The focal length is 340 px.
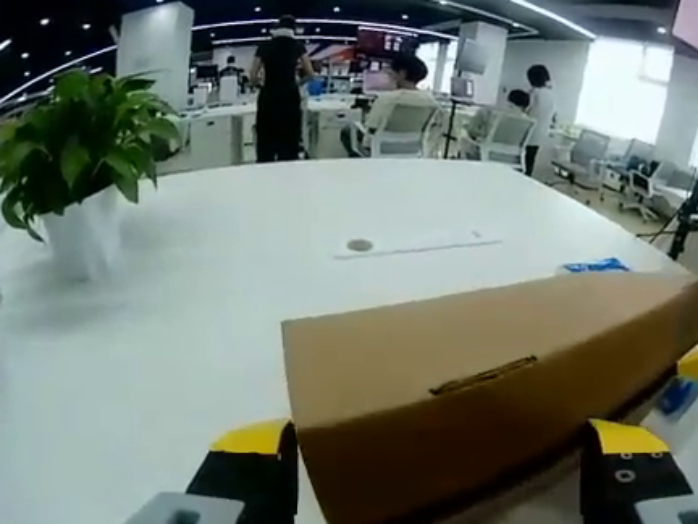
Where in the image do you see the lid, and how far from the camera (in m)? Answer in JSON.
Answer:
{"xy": [479, 353], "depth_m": 0.114}

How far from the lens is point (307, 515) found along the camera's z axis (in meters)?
0.190

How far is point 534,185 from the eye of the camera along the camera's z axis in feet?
3.035

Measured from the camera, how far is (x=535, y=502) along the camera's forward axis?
17.8cm

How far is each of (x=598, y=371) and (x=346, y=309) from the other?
0.307 m

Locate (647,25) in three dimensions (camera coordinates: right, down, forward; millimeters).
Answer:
(3855, -3575, 2513)

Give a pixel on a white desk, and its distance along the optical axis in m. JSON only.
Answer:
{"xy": [188, 304], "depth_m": 0.399}

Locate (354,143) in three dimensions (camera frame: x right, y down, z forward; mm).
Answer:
(14, -948, 2636)

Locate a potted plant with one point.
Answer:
(78, 159)

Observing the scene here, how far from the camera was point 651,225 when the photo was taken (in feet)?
9.096

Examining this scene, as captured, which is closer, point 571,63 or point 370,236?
point 370,236

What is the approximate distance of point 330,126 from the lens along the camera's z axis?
9.776ft

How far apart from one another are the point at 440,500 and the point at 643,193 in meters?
4.440

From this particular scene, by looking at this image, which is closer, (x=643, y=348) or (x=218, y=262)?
(x=643, y=348)

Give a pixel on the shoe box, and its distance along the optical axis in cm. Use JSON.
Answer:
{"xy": [487, 385], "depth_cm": 9.0}

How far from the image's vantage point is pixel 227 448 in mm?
90

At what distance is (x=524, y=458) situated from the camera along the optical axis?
0.091 metres

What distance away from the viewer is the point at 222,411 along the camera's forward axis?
0.878ft

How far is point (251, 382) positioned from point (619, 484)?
299 mm

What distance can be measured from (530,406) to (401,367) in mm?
46

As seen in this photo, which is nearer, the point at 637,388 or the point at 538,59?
the point at 637,388
